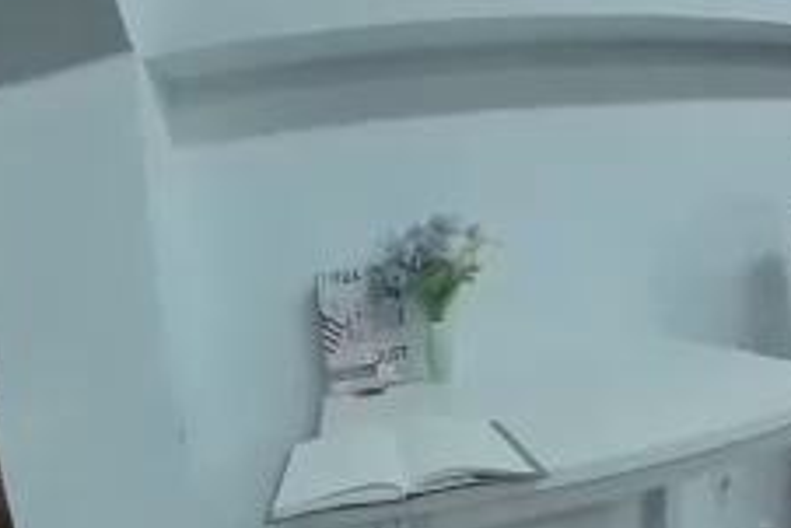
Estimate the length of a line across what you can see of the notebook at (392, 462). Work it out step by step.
Actual size ≈ 29.8 cm
Edges: (282, 479), (517, 443)
Apparent size = √((517 - 282)² + (479 - 443)²) = 238 px
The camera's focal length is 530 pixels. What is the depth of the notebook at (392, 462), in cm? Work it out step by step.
Depth = focal length · actual size / apparent size = 530 · 29.8 / 238 = 66.4 cm
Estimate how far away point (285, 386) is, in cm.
111.8
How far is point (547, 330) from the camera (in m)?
1.16
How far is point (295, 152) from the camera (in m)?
1.12
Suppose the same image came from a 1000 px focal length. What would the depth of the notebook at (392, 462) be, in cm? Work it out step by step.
Depth = focal length · actual size / apparent size = 1000 · 29.8 / 238 = 125.2 cm
